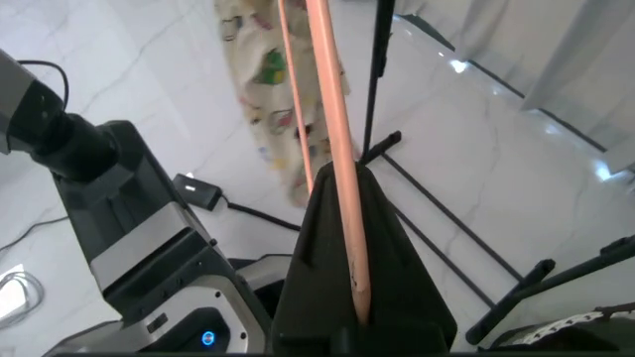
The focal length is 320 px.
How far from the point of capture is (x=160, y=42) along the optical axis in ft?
5.92

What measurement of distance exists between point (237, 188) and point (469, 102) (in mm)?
1109

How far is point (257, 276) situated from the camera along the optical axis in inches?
34.52

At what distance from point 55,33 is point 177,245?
7.272 ft

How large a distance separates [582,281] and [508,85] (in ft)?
2.89

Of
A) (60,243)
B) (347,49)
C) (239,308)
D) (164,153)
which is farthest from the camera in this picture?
(347,49)

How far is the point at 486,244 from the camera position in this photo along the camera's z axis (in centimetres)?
113.4

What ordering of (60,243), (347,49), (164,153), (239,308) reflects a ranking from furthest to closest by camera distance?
(347,49) → (164,153) → (60,243) → (239,308)

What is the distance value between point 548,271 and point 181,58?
1.90 m

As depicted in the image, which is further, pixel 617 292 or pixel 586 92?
pixel 586 92

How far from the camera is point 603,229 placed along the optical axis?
1136 millimetres

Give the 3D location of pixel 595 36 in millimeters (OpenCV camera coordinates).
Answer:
(976, -496, 1097)

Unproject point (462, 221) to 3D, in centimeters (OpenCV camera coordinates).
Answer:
(54.8, 15.9, 118.5)

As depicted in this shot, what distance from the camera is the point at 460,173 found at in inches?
50.70

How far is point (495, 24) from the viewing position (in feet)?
4.52

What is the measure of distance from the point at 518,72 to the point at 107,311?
187.6 cm

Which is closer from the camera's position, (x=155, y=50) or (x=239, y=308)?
(x=239, y=308)

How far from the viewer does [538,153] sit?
4.300 feet

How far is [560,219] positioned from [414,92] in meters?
0.79

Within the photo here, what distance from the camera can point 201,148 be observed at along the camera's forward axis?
4.657ft

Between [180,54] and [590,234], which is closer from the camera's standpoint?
[590,234]

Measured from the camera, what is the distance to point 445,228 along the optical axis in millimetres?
1175

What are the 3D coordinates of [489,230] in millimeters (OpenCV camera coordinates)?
(637, 189, 1162)
